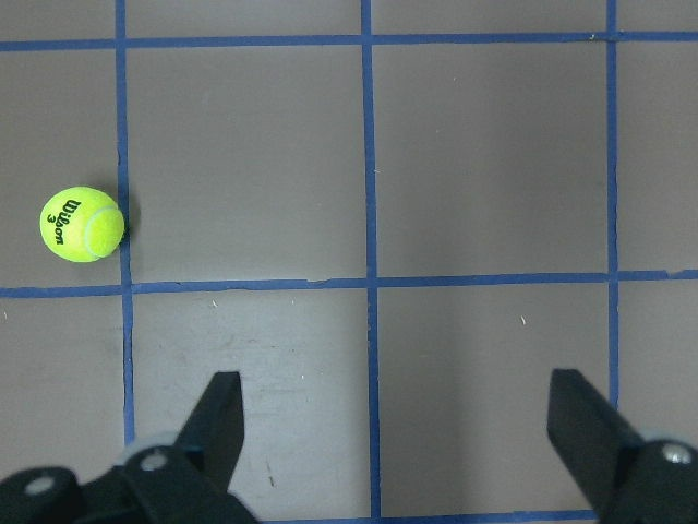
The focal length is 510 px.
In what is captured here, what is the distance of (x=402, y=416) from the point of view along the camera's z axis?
499 millimetres

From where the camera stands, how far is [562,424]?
13.5 cm

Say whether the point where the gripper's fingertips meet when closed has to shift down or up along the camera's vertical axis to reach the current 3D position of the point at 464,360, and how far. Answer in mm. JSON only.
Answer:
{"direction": "down", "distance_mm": 60}

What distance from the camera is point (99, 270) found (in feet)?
1.61

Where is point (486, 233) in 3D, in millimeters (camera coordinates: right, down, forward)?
(126, -27, 500)

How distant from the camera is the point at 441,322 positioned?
500mm

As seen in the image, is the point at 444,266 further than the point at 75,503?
Yes

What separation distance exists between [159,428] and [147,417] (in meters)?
0.02

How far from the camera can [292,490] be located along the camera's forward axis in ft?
1.63

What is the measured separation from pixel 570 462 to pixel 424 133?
0.41 m

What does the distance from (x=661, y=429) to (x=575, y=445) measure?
47.0 cm

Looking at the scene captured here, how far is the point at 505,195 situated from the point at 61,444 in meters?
0.49

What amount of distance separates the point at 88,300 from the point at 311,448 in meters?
0.26

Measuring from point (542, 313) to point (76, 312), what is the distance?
0.45 meters

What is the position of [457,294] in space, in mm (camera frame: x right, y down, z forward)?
(97, 33, 500)

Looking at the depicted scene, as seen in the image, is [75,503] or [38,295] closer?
[75,503]

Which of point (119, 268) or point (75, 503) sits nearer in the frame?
point (75, 503)

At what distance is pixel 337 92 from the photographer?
1.625 ft

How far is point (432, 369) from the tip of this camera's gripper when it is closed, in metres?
0.35

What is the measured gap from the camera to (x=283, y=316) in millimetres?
496

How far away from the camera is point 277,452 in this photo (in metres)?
0.50

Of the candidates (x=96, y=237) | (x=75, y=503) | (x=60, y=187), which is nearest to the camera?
(x=75, y=503)

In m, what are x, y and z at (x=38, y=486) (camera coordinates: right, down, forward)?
(-0.057, 0.041, 0.091)

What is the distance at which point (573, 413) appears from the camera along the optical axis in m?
0.13

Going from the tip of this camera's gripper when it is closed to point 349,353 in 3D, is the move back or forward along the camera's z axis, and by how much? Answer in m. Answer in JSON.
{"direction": "forward", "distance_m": 0.338}

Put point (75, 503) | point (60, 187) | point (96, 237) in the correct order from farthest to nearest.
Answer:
1. point (60, 187)
2. point (96, 237)
3. point (75, 503)

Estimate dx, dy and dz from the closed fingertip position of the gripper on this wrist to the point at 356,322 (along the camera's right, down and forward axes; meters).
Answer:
(-0.013, 0.022, 0.338)
